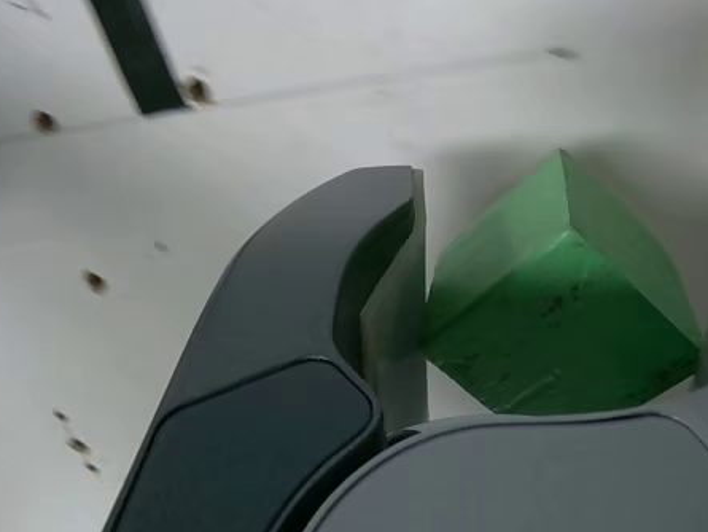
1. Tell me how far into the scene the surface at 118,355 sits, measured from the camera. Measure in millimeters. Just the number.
284
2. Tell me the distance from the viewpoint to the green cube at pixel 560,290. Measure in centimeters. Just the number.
10.3
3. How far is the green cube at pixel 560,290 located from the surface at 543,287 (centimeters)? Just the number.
0.3
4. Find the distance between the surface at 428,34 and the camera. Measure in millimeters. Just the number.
165
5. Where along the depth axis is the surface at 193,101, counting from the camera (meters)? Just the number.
0.200
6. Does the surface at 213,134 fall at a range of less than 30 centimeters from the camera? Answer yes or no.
Yes.
